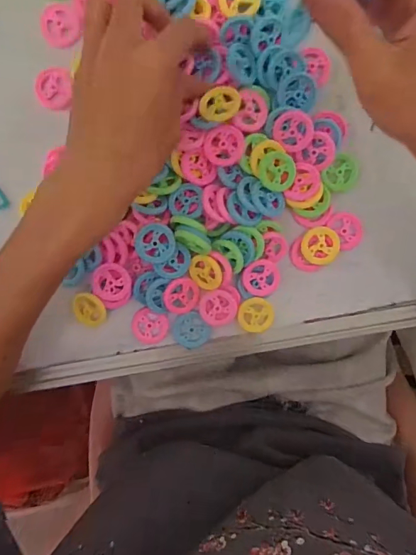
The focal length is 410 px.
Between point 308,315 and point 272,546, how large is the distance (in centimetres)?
16.7

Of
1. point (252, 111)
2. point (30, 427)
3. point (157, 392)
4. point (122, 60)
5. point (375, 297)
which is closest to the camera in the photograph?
point (122, 60)

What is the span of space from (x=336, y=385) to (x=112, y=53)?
1.179 feet

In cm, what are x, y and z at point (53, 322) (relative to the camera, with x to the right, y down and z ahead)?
(-13.1, 3.8, 35.2)

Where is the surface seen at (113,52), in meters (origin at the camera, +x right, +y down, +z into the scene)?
(-0.054, -0.128, 0.237)

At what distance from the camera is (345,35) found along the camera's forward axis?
0.206 metres

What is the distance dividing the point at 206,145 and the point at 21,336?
0.189 m

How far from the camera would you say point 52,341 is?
1.162 ft

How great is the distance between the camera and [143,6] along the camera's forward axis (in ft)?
0.848

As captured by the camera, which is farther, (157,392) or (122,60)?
(157,392)

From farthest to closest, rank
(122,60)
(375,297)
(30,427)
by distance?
1. (30,427)
2. (375,297)
3. (122,60)

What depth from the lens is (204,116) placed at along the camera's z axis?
0.301m

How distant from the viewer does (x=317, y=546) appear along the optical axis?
267 mm

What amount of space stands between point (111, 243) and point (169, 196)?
57 mm

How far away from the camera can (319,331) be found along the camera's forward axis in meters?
0.344

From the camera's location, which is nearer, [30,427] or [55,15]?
[55,15]

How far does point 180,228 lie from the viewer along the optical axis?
1.026 feet

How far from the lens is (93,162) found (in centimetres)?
23.9

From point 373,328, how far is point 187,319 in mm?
153

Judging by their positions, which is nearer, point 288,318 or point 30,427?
point 288,318

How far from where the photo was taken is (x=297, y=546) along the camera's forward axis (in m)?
0.269

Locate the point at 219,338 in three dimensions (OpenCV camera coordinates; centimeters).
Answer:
(0.9, 5.2, 34.8)

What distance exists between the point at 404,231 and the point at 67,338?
0.973 feet
